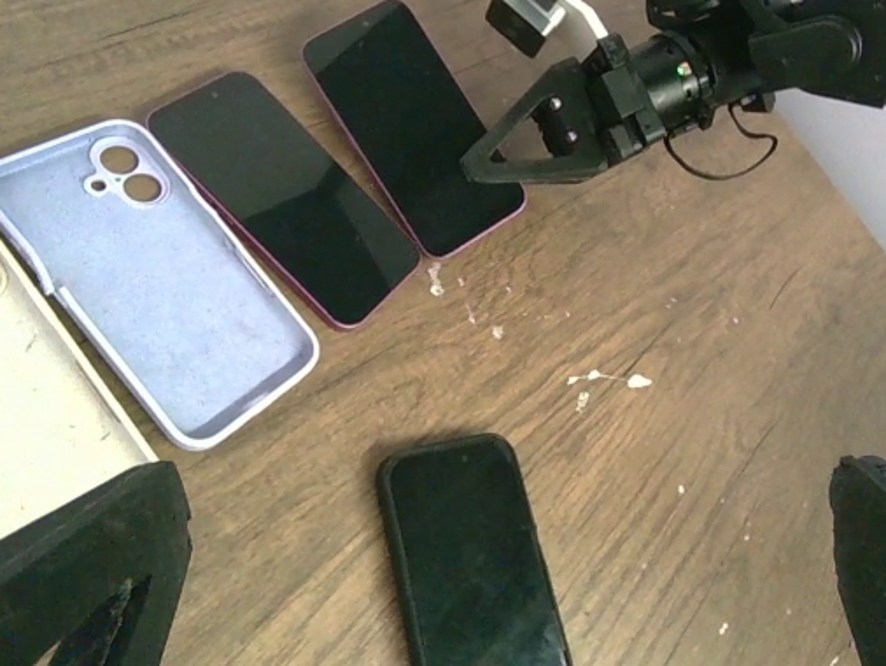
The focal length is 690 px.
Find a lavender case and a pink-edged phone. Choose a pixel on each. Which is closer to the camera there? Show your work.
Lavender case: at (198, 332), depth ~ 30.6 cm
Pink-edged phone: at (291, 200), depth ~ 35.6 cm
Compare the depths: 30.6 < 35.6
Answer: lavender case
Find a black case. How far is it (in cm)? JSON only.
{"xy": [482, 439], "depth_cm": 35.0}
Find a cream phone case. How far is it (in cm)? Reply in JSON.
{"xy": [34, 430], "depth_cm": 25.6}
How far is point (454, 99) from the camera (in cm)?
44.4
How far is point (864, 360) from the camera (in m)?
0.598
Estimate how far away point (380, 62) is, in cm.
42.5
